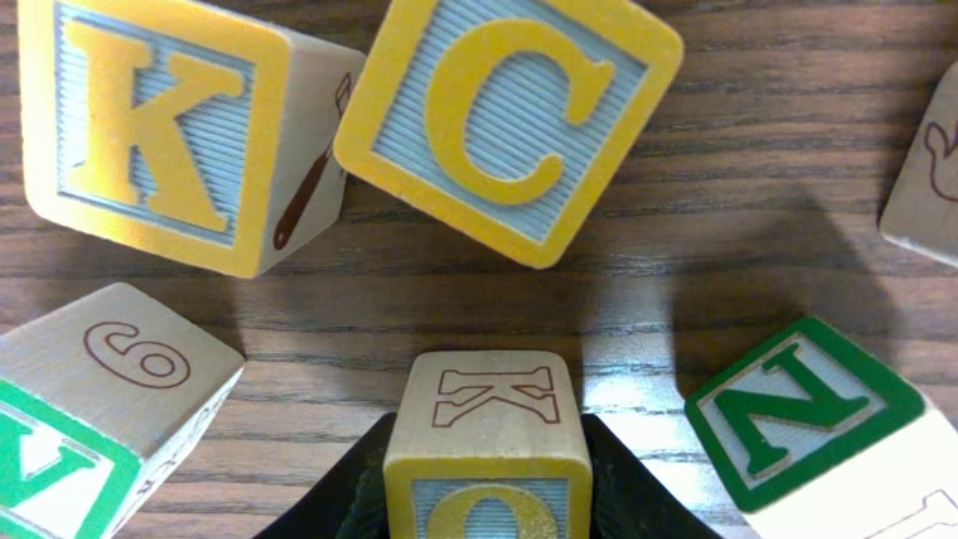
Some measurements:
If a cover slid in from the right edge of the image, would the green-faced cube seen at x=830, y=442 be hidden before or after the yellow-faced cube seen at x=487, y=466?
=> before
Sliding the green-faced cube seen at x=830, y=442 straight sideways out of the frame, which way is the shorter trip, right or left?
=> right
